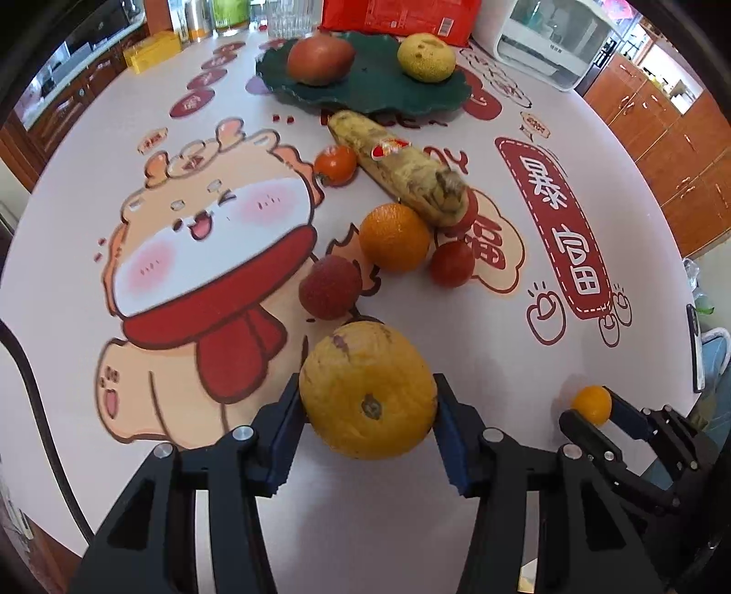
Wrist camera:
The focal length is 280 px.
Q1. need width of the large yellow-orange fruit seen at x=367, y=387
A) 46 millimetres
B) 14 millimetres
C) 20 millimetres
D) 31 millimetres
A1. A

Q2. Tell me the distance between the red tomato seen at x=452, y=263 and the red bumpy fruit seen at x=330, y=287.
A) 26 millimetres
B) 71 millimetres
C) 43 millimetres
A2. B

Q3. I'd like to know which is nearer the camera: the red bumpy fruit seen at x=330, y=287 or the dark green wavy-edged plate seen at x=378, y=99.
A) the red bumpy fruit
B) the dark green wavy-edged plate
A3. A

